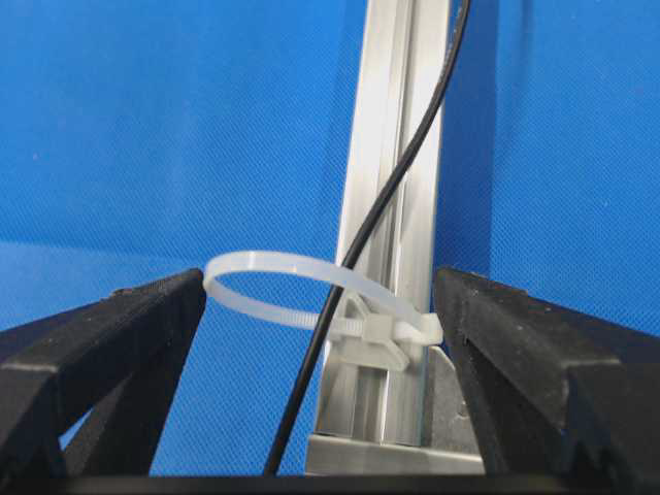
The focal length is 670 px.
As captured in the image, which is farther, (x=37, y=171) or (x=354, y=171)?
(x=37, y=171)

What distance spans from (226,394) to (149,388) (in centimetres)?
9.2

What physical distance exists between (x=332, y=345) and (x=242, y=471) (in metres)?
0.05

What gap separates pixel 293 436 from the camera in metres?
0.21

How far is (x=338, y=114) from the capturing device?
257 millimetres

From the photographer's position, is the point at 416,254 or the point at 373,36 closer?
the point at 416,254

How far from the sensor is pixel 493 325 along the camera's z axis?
11.4 centimetres

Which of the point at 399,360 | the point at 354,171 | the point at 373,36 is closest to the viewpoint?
the point at 399,360

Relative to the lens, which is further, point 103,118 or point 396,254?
point 103,118

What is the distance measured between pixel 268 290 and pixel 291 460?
57 millimetres

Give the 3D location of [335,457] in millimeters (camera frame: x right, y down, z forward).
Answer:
(3, 54, 181)

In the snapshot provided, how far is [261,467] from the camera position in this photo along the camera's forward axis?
20.7cm

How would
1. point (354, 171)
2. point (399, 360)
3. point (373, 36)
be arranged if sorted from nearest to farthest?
1. point (399, 360)
2. point (354, 171)
3. point (373, 36)

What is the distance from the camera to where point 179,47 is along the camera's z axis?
0.27 m

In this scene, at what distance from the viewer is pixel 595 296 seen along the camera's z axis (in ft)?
0.74

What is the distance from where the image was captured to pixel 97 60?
270mm

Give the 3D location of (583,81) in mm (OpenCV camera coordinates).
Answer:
(100, -68, 259)

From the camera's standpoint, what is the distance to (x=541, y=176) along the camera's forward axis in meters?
0.24

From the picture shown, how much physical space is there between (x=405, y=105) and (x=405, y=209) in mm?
41

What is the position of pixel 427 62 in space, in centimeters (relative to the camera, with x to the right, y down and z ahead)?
(3.6, -6.8, 23.5)

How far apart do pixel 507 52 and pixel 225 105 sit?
11.4 centimetres

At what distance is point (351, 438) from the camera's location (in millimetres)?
183

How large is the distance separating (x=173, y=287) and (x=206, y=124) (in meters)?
0.14
